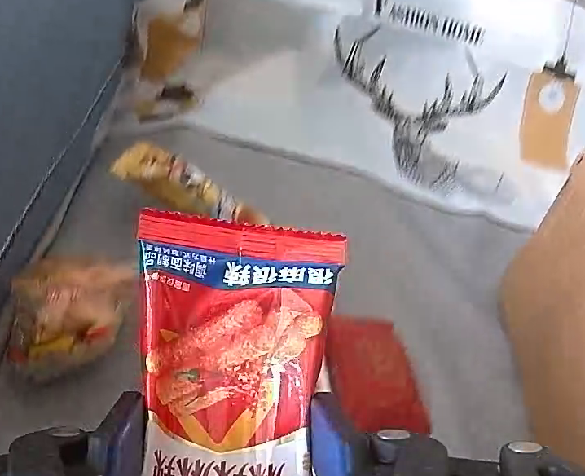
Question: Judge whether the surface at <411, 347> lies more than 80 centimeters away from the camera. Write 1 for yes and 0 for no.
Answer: 0

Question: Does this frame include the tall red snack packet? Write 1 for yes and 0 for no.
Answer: 1

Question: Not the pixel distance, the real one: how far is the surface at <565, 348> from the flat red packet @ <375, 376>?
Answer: 11.7 centimeters.

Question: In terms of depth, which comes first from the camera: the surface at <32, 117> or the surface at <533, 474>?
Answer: The surface at <533, 474>.

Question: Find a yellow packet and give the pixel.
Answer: <167, 180>

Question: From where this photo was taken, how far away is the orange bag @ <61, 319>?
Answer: 25.5 centimeters.

